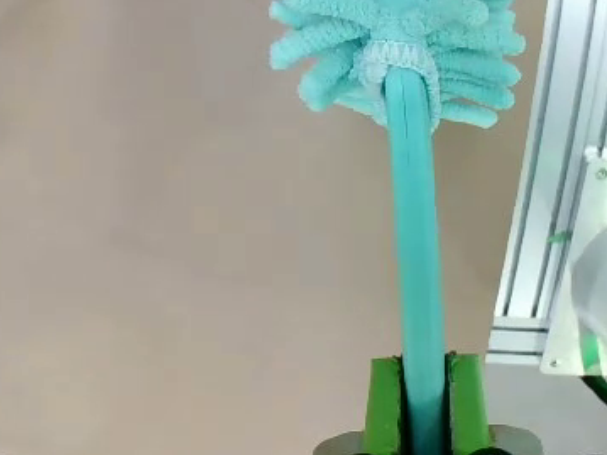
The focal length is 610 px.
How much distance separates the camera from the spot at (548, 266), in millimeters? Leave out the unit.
552
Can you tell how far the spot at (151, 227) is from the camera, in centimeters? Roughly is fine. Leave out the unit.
43
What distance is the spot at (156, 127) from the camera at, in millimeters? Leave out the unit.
394
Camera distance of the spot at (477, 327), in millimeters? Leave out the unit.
430
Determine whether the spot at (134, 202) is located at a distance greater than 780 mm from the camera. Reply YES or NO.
NO
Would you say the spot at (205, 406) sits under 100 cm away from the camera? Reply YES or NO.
YES
